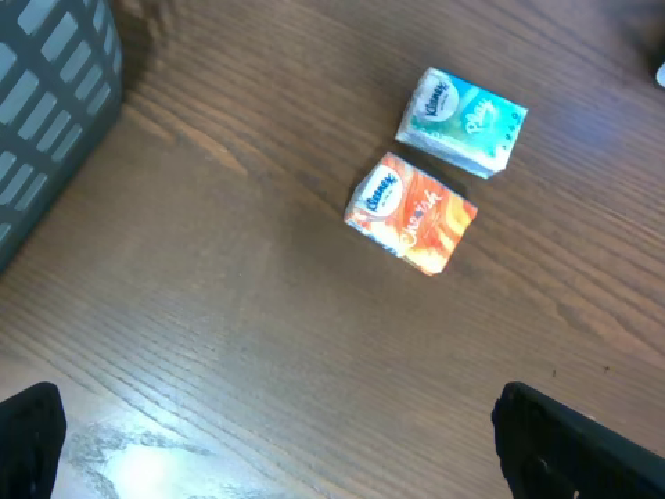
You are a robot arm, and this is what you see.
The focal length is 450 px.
1. Please report the distance between the fingertips and the orange pack @ 405,212. Answer in centimetres.
Approximately 22.9 cm.
2. Please tell me the depth of the teal pack @ 460,124 as seen from the camera. Answer in centimetres.
Approximately 30.6 cm.
3. In the left-right direction, how far is the teal pack @ 460,124 from the fingers (centimetres)?
Right by 12.7 cm.
